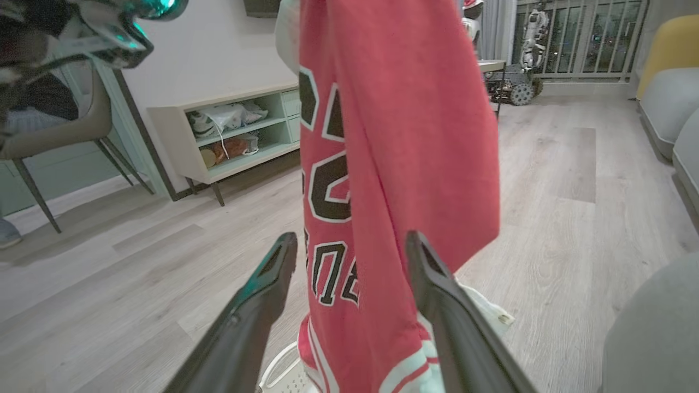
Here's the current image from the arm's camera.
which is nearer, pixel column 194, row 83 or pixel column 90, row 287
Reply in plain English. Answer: Pixel column 90, row 287, by the look of it.
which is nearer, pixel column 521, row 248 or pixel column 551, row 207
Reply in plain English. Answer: Pixel column 521, row 248, by the look of it.
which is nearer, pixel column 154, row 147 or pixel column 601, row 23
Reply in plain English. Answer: Pixel column 154, row 147, by the look of it.
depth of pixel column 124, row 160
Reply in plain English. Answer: It's about 1.64 meters away.
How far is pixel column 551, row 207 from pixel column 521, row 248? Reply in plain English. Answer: 0.33 meters
